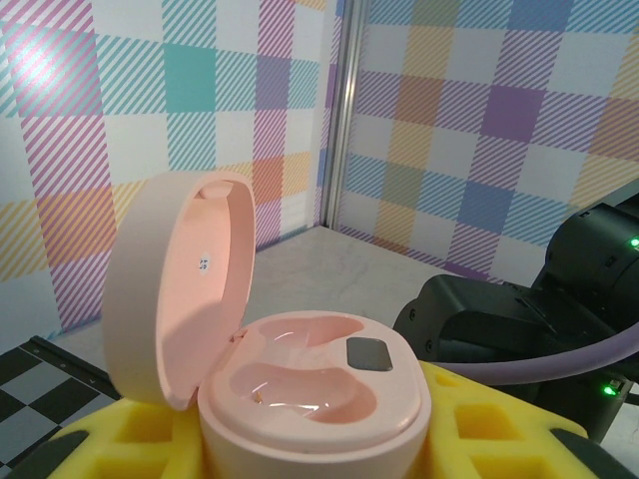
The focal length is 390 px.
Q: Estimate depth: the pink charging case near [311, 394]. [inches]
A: Roughly 2.6 in from the viewpoint.
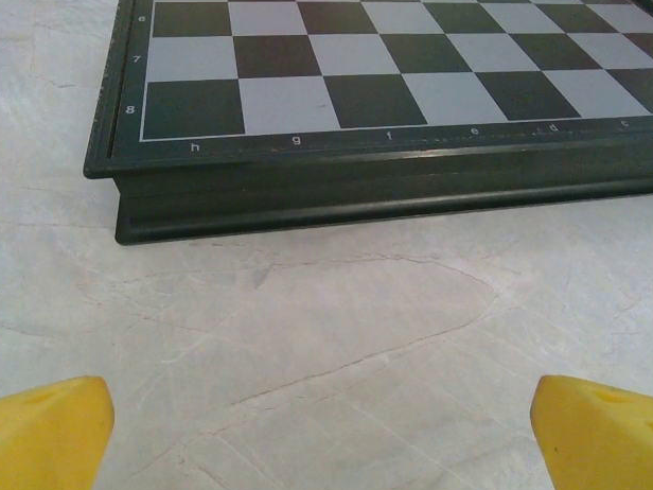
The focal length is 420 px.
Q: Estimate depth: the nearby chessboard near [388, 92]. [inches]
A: Roughly 7.7 in from the viewpoint.
